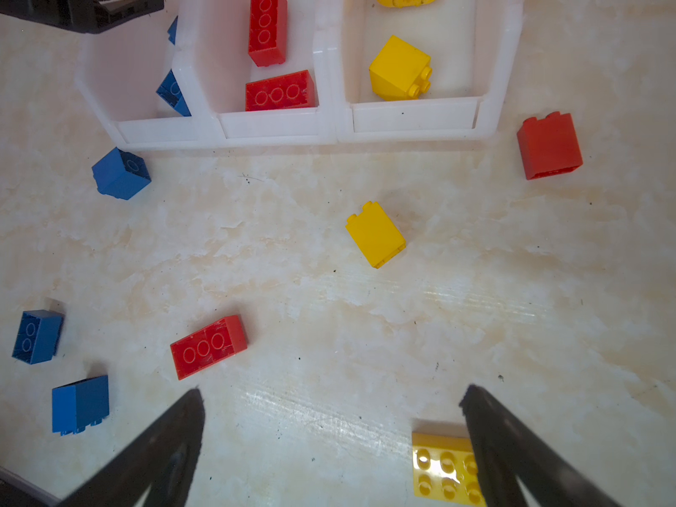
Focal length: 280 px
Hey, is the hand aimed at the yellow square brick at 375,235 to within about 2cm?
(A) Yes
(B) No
B
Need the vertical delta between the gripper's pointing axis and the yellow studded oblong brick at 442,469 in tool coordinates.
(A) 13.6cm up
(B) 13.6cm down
B
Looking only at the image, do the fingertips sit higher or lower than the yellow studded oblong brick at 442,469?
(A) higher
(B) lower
A
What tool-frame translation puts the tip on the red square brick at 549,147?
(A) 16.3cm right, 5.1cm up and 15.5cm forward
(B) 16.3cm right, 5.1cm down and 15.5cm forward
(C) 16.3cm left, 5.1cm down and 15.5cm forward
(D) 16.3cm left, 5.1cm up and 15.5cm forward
A
